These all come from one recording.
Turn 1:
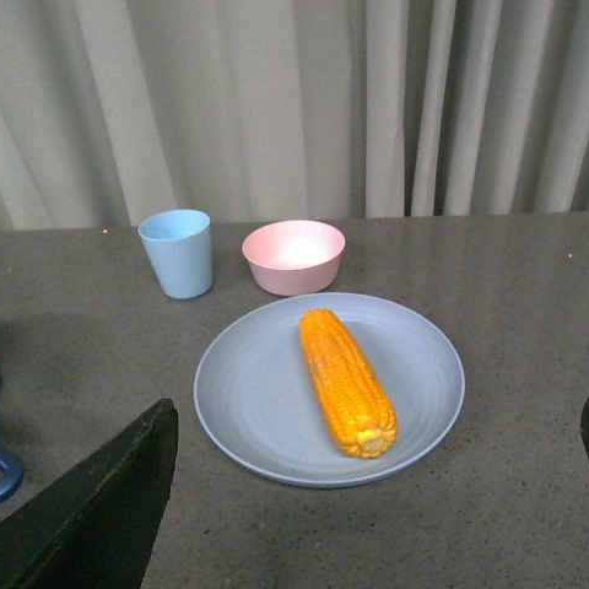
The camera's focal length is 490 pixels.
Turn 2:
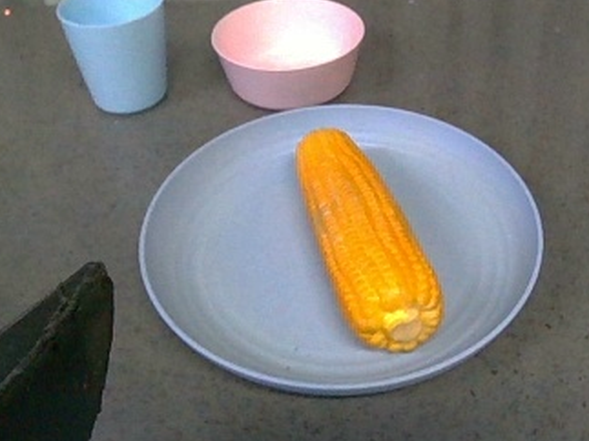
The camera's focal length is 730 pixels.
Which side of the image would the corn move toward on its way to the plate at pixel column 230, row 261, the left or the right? left
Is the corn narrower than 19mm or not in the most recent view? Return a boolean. false
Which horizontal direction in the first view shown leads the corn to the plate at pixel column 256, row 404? left
